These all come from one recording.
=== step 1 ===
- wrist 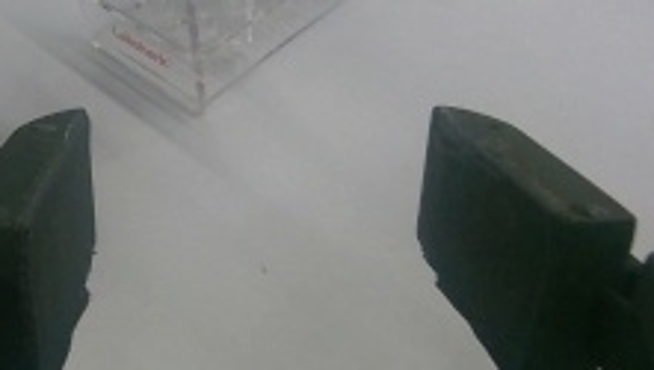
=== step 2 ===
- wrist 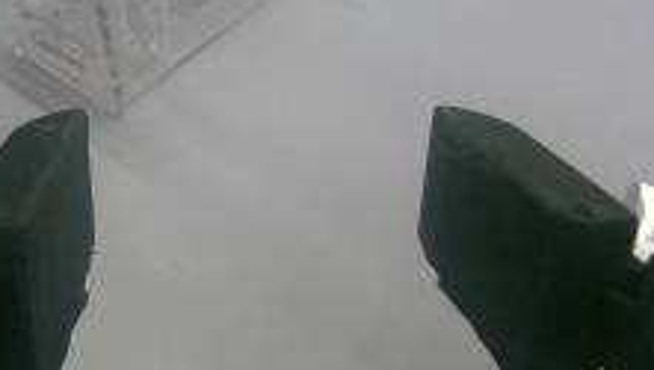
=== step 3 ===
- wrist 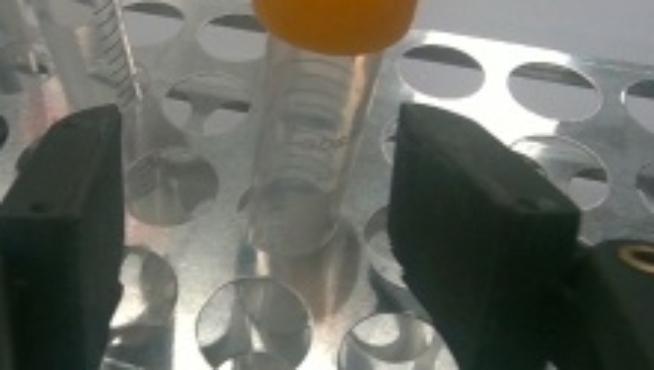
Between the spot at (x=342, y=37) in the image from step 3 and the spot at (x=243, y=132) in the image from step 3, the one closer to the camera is the spot at (x=342, y=37) in the image from step 3.
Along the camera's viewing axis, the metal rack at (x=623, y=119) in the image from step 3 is 14.2 centimeters out.
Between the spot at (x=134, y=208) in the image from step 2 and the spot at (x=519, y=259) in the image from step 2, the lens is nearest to the spot at (x=519, y=259) in the image from step 2.
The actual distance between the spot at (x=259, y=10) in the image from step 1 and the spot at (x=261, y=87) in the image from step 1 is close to 3.5 centimeters.
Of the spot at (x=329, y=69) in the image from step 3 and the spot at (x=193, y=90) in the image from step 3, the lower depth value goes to the spot at (x=329, y=69) in the image from step 3.
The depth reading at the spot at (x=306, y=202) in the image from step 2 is 26.1 centimeters.
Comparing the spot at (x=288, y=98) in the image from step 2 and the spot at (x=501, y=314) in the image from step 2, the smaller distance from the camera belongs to the spot at (x=501, y=314) in the image from step 2.
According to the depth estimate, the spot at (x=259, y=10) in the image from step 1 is 27.9 centimeters from the camera.
